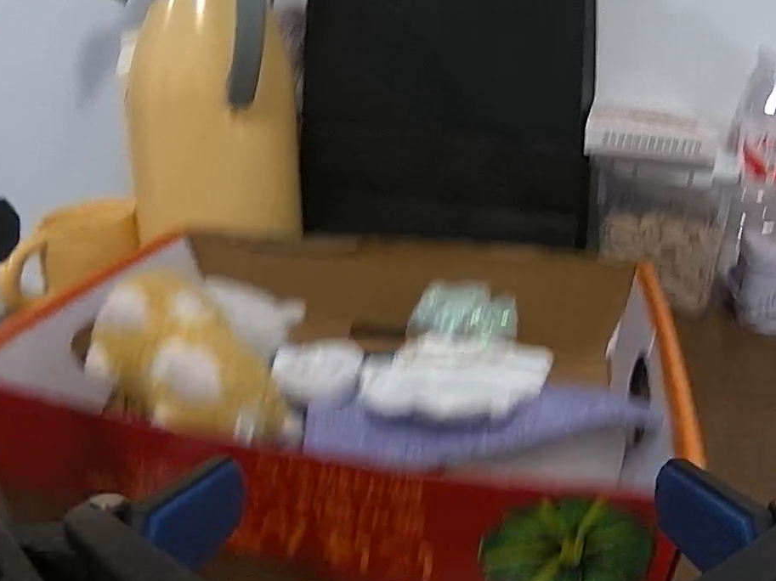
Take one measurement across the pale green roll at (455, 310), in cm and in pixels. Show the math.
Physical size ≈ 6.0 cm
Edge pixels: (414, 309), (517, 314)
Size in pixels = √((517 − 414)² + (314 − 309)²) = 103 px
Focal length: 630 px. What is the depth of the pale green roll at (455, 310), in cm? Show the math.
Distance from the camera = focal length × physical size / size in pixels = 630 × 6.0 / 103 = 36.7 cm
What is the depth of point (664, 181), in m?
0.450
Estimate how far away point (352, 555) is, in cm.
21.8
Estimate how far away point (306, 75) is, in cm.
53.5
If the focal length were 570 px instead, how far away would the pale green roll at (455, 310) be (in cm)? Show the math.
Distance from the camera = focal length × physical size / size in pixels = 570 × 6.0 / 103 = 33.2 cm
